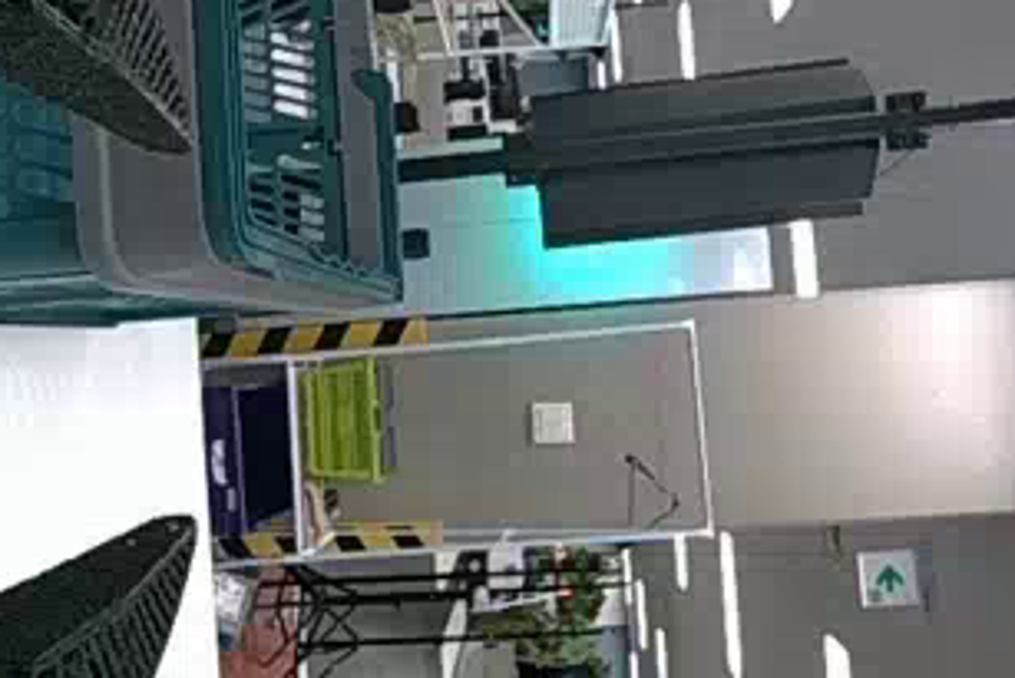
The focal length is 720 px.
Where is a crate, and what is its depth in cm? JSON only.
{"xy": [338, 388], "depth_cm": 198.9}
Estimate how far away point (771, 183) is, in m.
1.527
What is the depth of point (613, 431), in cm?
219.6
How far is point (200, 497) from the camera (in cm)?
74.2
